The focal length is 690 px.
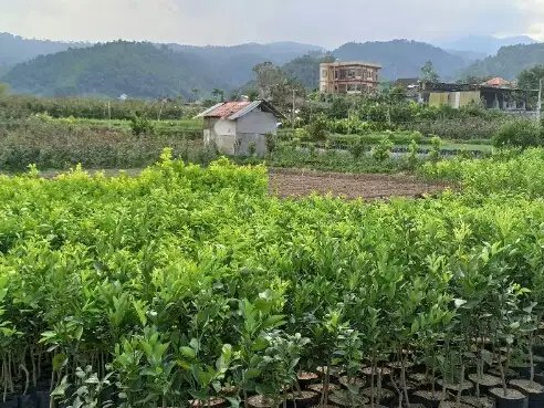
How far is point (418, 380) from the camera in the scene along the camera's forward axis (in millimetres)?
4375

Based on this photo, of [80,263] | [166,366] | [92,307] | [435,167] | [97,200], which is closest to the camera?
[166,366]

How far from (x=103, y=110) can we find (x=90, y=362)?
42.8 m

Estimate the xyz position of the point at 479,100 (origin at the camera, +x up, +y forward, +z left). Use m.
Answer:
(8.24, 54.05, -16.44)

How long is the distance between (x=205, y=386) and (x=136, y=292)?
2.56 ft

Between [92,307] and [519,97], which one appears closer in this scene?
[92,307]

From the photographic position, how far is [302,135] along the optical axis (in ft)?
107

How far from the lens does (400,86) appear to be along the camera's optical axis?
5850 centimetres

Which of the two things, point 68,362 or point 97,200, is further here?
point 97,200

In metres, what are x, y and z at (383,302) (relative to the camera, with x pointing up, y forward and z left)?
(-0.52, 3.63, -0.59)

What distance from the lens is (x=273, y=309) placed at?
3.25m

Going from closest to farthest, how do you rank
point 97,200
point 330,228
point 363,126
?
point 330,228 → point 97,200 → point 363,126

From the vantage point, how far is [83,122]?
36728 millimetres

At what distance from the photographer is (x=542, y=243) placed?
437 cm

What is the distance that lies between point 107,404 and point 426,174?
580 inches

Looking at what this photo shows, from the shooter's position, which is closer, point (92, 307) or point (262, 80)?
point (92, 307)

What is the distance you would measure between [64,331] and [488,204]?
5.64m

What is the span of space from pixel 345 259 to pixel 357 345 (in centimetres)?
79

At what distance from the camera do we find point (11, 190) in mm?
7272

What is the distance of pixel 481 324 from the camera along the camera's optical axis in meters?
4.20

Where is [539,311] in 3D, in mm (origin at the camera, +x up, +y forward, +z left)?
(-679, 4300, -1691)

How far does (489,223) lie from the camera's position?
5089 mm

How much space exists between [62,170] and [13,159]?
4.34 feet
